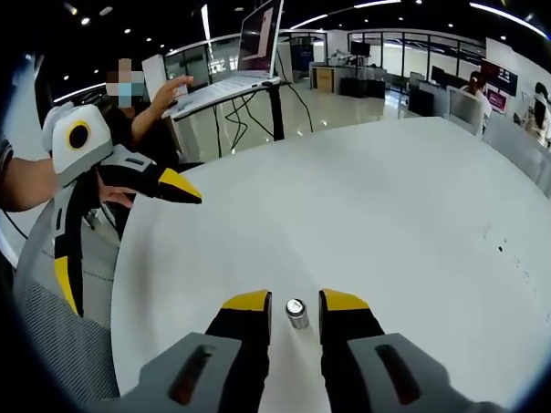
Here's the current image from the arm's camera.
Operator: Tell me the distance from the camera to the spot at [380, 238].
(1) 218 mm (2) 337 mm (3) 519 mm
Robot: 1
Operator: Who is nearer to the camera, the spot at [248, 194] or the spot at [267, 139]?
(1) the spot at [267, 139] (2) the spot at [248, 194]
Robot: 2
Operator: Let me know the depth of the spot at [425, 284].
(1) 101 mm (2) 157 mm
Robot: 2
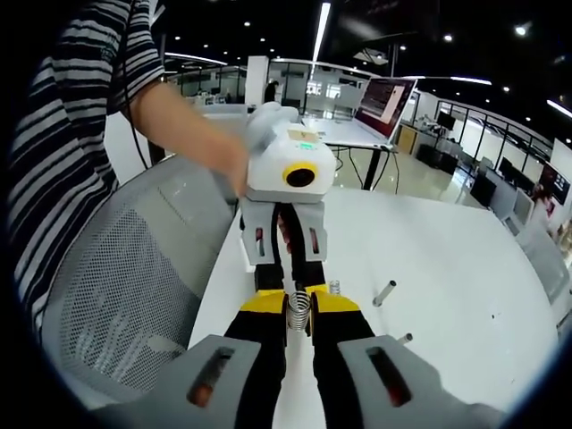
Operator: Tell me the distance from the camera to the spot at [356, 239].
(1) 794 mm (2) 184 mm (3) 383 mm (4) 1649 mm
Robot: 3
Operator: Who is nearer to the camera, the spot at [253, 88] or the spot at [321, 124]?
(1) the spot at [253, 88] (2) the spot at [321, 124]
Robot: 2
Operator: Let me know the depth of the spot at [229, 67].
(1) 843 mm (2) 1793 mm (3) 3815 mm
Robot: 3
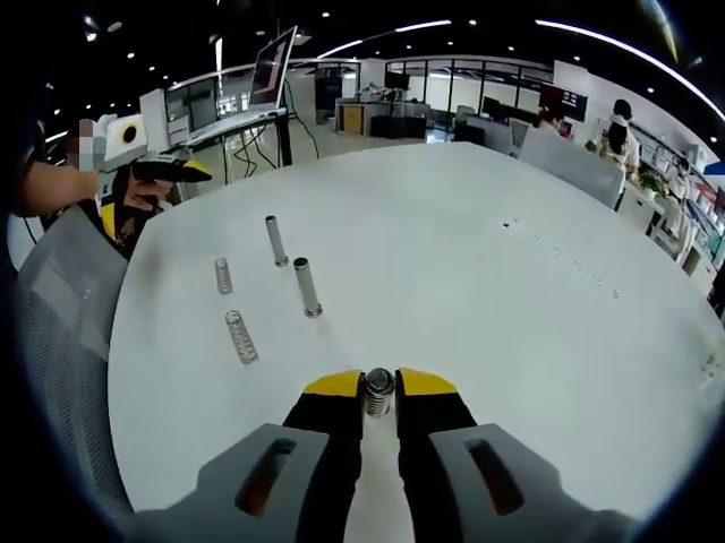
Operator: Tell me the distance from the camera to the spot at [431, 356].
(1) 298 mm (2) 104 mm (3) 176 mm
Robot: 3
Operator: Who is nearer to the camera, the spot at [417, 239] or the spot at [253, 273]?
(1) the spot at [417, 239] (2) the spot at [253, 273]
Robot: 2
Operator: Let me know the depth of the spot at [432, 371].
(1) 165 mm (2) 95 mm
Robot: 1
